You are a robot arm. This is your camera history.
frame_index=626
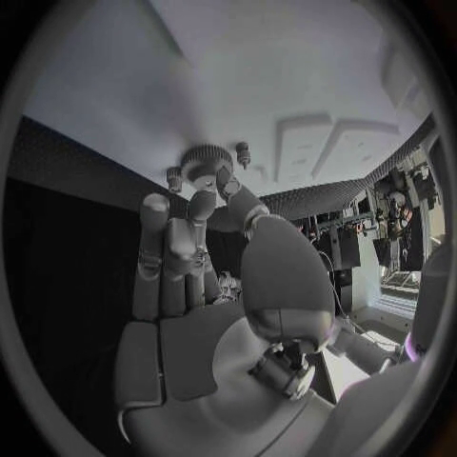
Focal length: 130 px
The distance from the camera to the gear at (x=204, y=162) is 5 inches.
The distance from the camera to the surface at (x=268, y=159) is 6 inches.
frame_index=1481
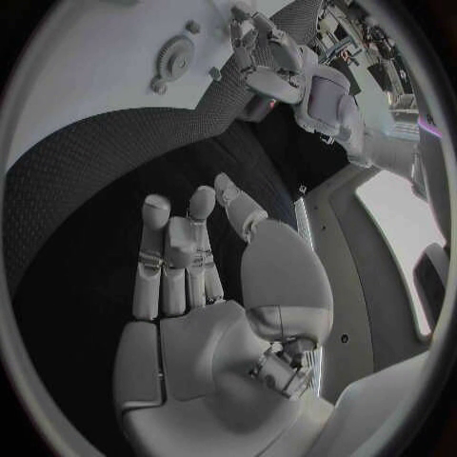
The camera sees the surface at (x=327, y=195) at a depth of 85 inches.
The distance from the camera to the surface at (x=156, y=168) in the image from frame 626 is 5 inches.
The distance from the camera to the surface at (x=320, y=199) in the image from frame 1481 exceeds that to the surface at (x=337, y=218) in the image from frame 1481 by 20 inches.
